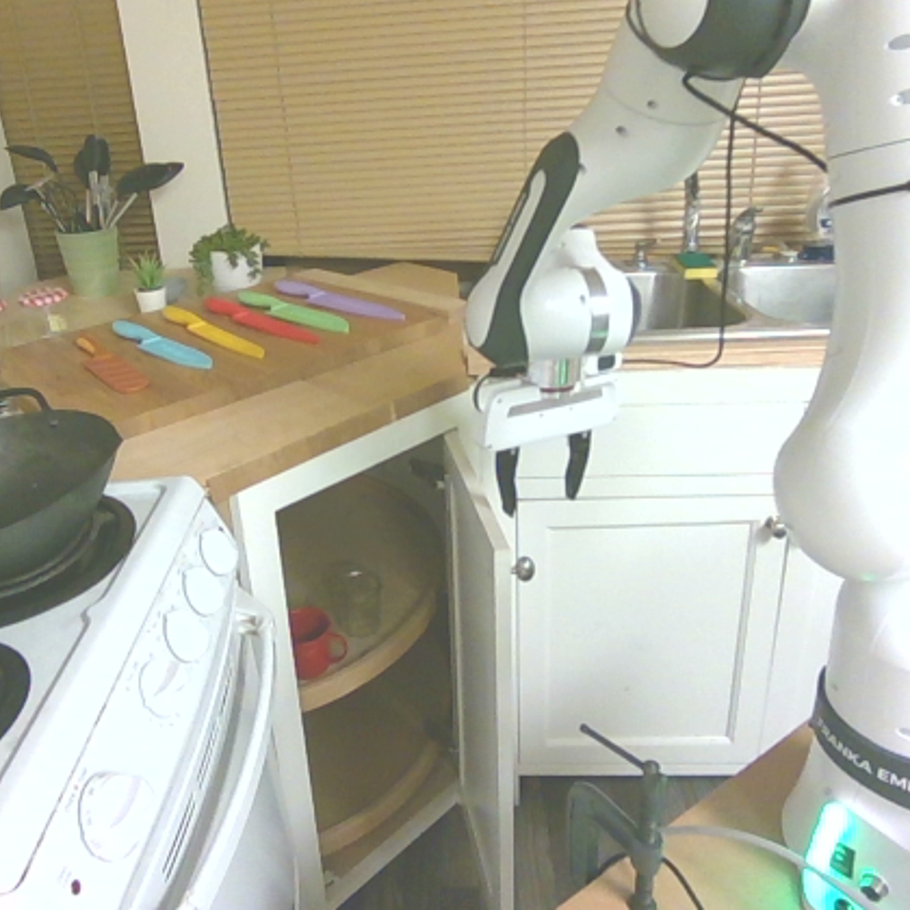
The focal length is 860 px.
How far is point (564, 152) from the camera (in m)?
0.732
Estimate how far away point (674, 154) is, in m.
0.697
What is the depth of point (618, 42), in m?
0.677
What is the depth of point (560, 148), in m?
0.737
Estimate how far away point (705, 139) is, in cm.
69.1
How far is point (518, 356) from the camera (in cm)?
86.9
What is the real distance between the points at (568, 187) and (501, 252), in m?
0.109
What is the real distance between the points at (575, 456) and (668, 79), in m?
0.525
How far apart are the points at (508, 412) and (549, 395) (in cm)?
5.8
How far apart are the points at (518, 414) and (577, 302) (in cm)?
18.9
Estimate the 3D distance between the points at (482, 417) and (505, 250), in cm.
23.5
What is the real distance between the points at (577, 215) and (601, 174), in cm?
4.5
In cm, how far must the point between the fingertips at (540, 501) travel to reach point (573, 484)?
4.7
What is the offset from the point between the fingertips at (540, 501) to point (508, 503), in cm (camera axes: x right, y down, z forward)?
-4.4, 0.0, -2.1
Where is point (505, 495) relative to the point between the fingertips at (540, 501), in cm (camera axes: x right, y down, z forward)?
-4.7, -1.1, -2.4
